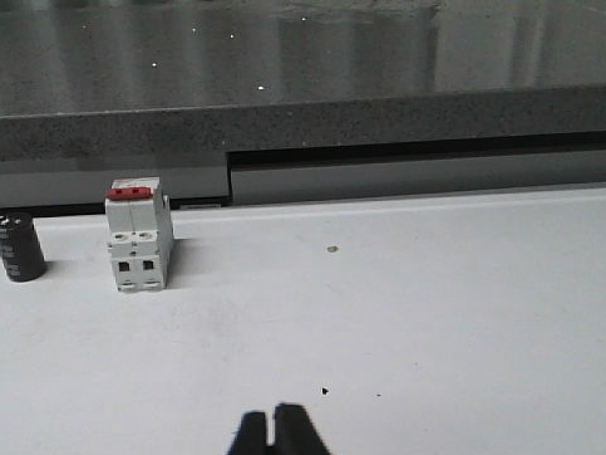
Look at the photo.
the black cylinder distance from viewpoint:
0.457 metres.
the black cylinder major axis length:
0.052 metres.
